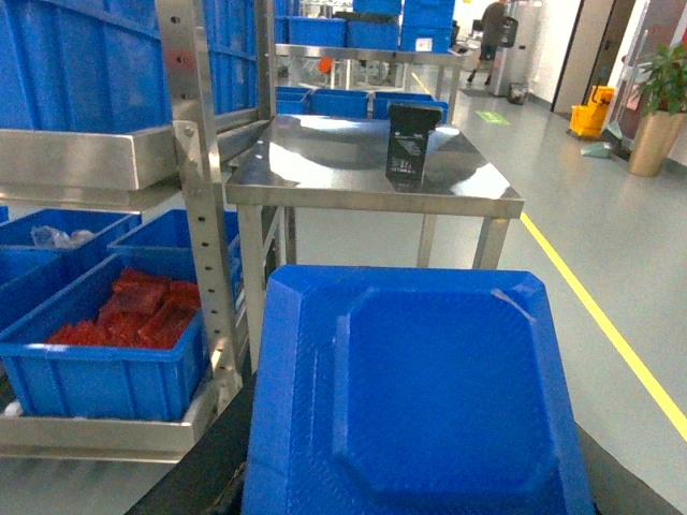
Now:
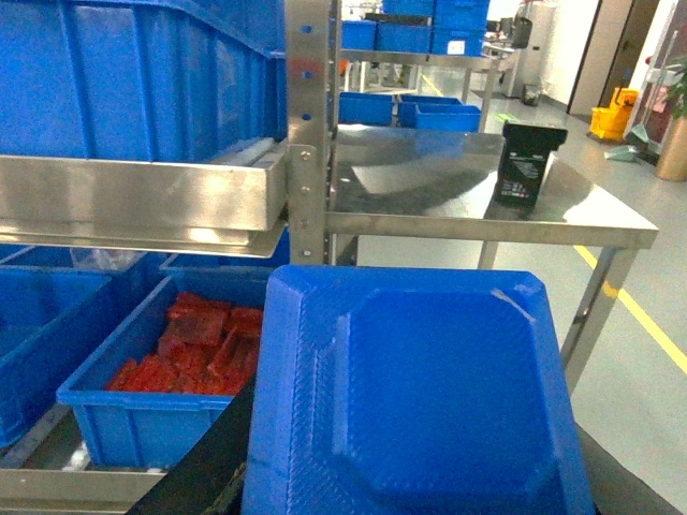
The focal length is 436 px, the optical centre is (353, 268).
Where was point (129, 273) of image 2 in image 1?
[81, 251]
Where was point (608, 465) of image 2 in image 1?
on the gripper
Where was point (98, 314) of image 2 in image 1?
[45, 287]
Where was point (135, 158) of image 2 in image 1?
[15, 128]
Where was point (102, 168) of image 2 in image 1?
out of view
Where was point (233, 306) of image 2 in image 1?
[172, 280]
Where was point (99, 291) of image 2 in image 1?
[46, 265]
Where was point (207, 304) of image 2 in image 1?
[149, 278]
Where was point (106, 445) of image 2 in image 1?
[34, 394]
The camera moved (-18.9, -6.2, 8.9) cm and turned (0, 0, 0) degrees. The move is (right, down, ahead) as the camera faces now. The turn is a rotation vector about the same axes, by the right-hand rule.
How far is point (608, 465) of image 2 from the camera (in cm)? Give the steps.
In image 1: it moves with the camera, so can't triangulate
Depth by eye ≈ 6.6 cm
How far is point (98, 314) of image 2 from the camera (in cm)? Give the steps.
In image 1: (45, 287)
Lens distortion: small
With the camera's turn undone = (45, 287) rotated by (0, 0, 0) degrees = (45, 287)
Disparity in x = 45 - 98 = -53 px
Pixels from centre = 45 - 353 = -308 px
Depth = (focal length × move right - pixels from centre × move ahead) / disparity = (436 × (-18.9) - (-308) × 8.9) / (-53) = (-8240.4 - (-2741.2)) / (-53) = -5499.2 / (-53) = 103.8 cm
